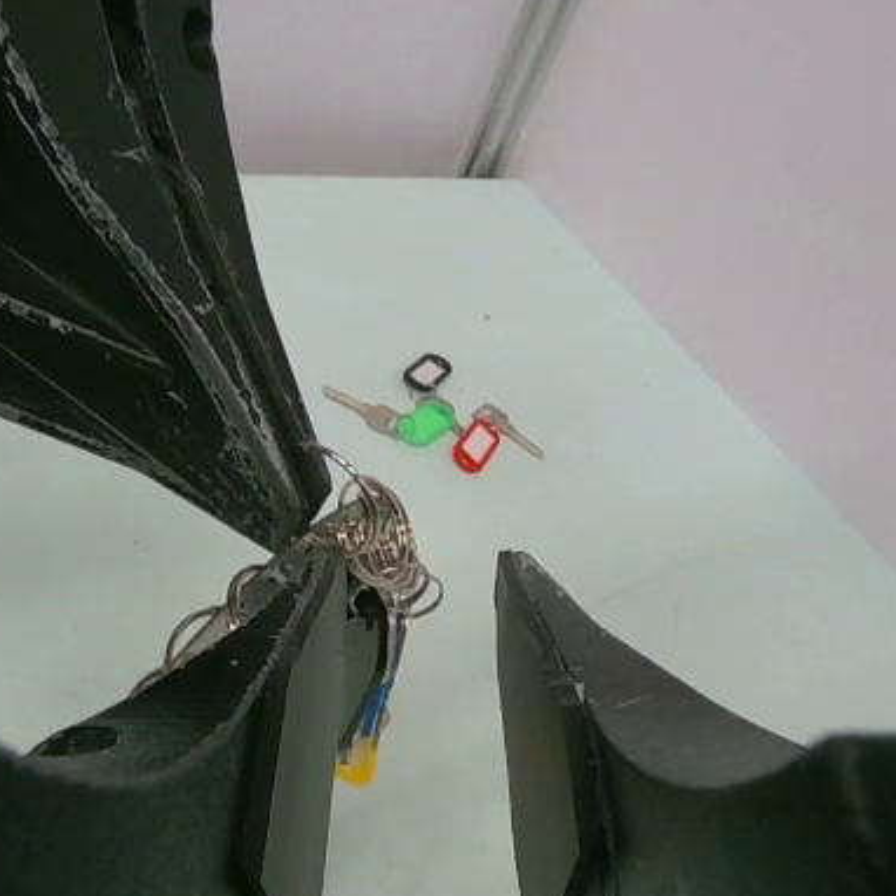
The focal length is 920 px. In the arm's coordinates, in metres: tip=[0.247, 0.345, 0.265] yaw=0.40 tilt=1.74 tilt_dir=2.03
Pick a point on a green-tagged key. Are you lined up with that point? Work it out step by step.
Green-tagged key: pixel (432, 421)
Spot straight below the gripper: below the image
Offset right in the image ≈ 0.082 m
Offset up in the image ≈ 0.348 m
Image right, in the arm's axes = (cos(yaw), sin(yaw)) = (cos(0.40), sin(0.40)) = (0.921, 0.389)
Image up, in the arm's axes = (-sin(yaw), cos(yaw)) = (-0.389, 0.921)
Move = offset right × image right + offset up × image up = 0.082 × (0.921, 0.389) + 0.348 × (-0.389, 0.921) = (-0.060, 0.352) m
Goal = tip + move = (0.247, 0.345) + (-0.060, 0.352) = (0.187, 0.697) m
Length of the move = √((-0.060)² + 0.352²) = 0.357 m
Lined up (within 0.02 m)? 0.357 ≥ 0.02, so no
